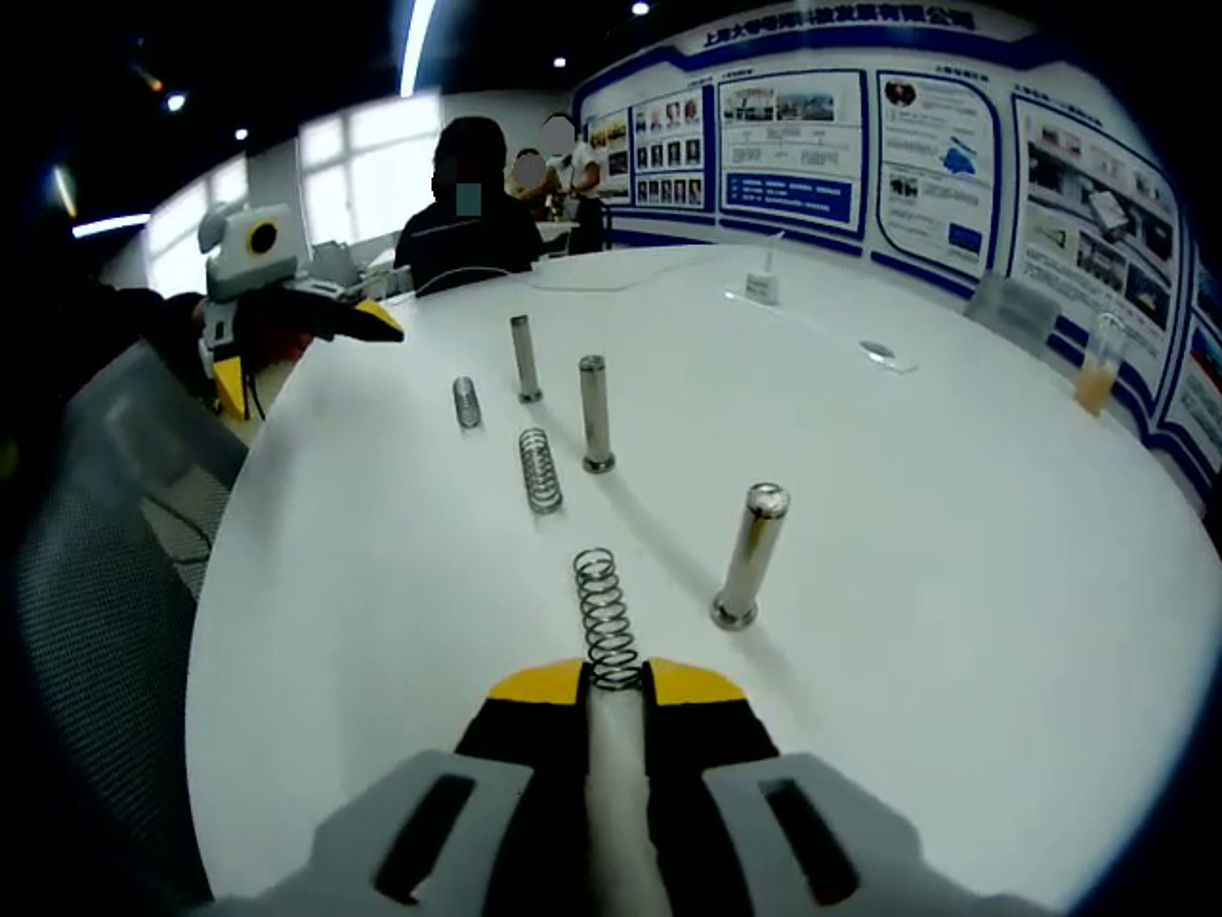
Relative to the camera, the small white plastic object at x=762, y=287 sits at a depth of 432mm.
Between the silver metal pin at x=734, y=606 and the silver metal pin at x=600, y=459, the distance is 101mm.
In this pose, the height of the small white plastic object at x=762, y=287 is 37mm.
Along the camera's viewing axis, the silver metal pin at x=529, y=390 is 260mm out.
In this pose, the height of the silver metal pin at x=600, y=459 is 58mm.
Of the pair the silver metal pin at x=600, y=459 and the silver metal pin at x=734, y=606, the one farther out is the silver metal pin at x=600, y=459.
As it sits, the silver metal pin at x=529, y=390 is 56mm tall.
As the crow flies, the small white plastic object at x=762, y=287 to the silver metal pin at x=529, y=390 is 338mm.
